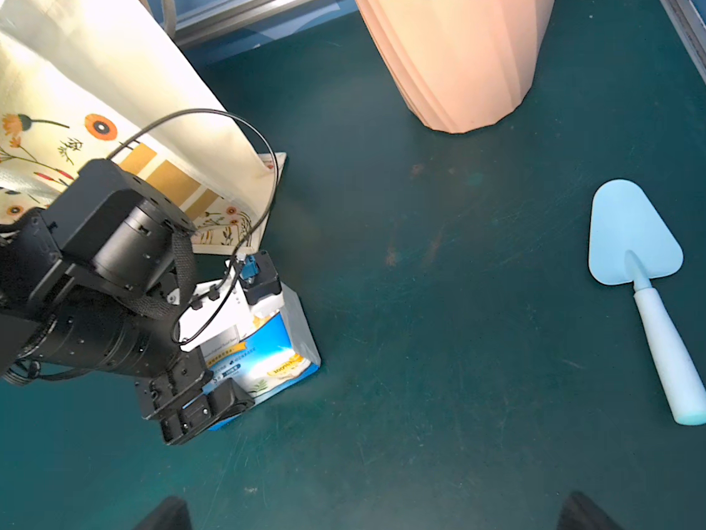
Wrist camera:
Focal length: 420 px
- How far would the fingers have to move in a straight line to touch the blue-and-white tissue pack at pixel 277,353?
- ~27.9 centimeters.
